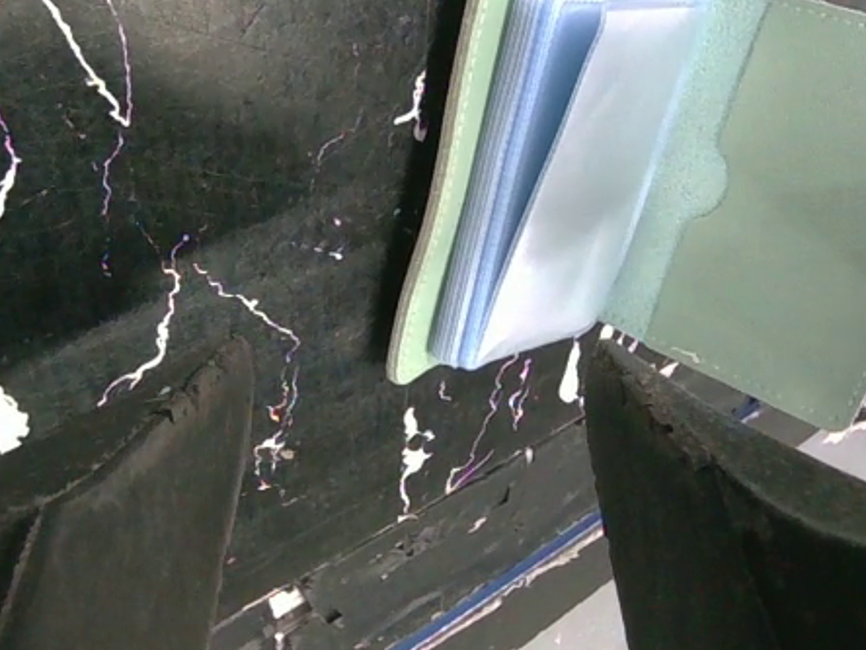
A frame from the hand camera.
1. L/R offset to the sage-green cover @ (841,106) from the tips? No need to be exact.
I need to move sideways to line up with the sage-green cover @ (841,106), and the move is 0.10 m to the right.
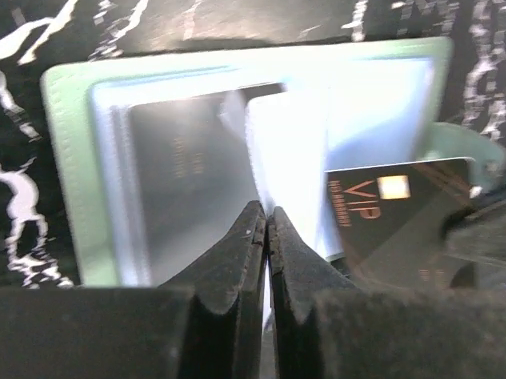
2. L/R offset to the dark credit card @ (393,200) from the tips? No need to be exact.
I need to move sideways to line up with the dark credit card @ (393,200), and the move is 0.05 m to the right.
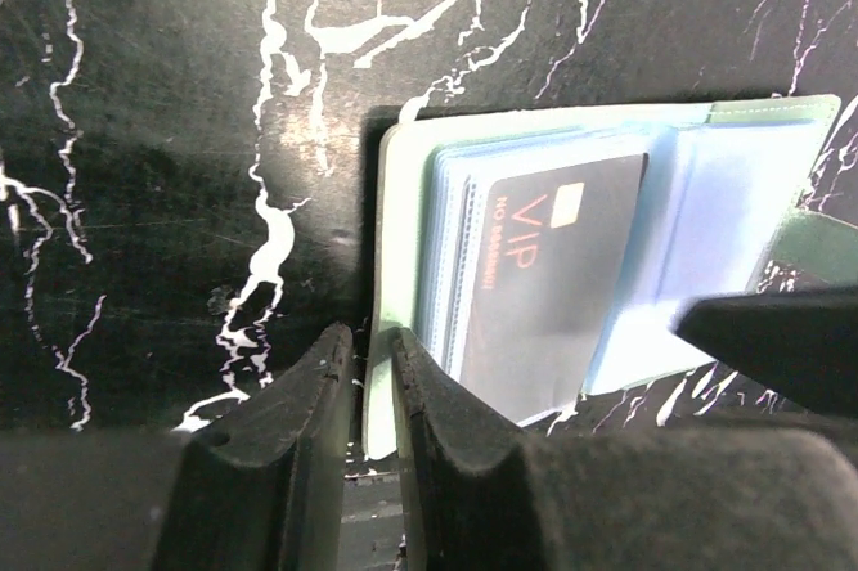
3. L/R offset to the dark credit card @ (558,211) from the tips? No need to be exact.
I need to move sideways to line up with the dark credit card @ (558,211), and the move is 0.05 m to the right.
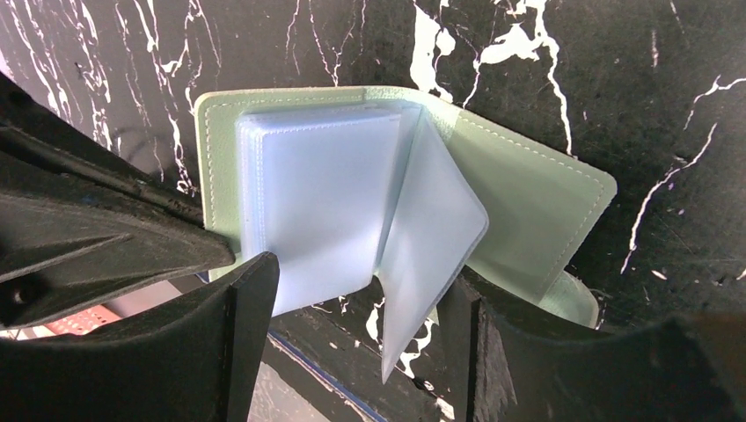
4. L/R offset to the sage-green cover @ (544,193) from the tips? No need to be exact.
I need to move sideways to line up with the sage-green cover @ (544,193), and the move is 0.07 m to the right.
